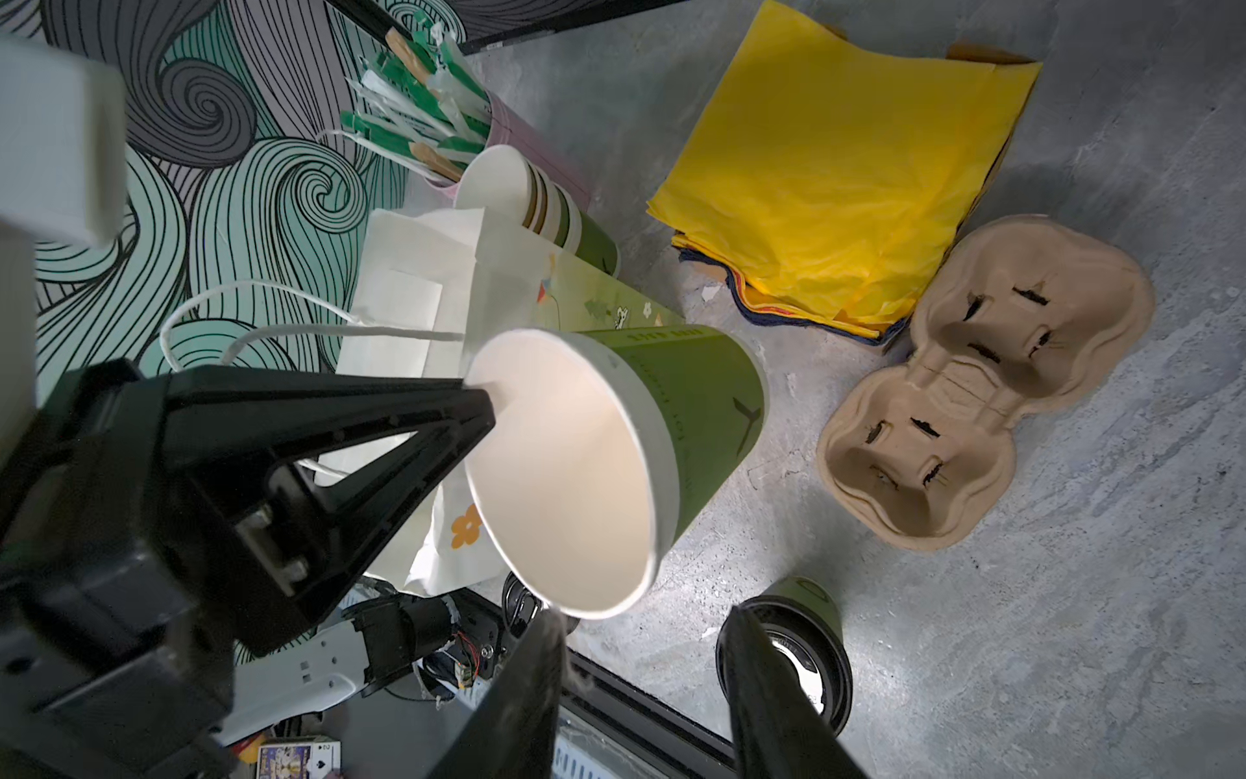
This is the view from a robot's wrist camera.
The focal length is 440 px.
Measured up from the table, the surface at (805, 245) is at four centimetres.
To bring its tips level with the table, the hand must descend thirty-four centimetres.
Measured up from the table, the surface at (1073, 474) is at zero centimetres.
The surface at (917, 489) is four centimetres above the table.
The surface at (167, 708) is thirty-nine centimetres above the table.
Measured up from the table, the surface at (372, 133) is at twenty-one centimetres.
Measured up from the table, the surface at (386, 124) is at twenty centimetres.
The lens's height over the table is forty-three centimetres.
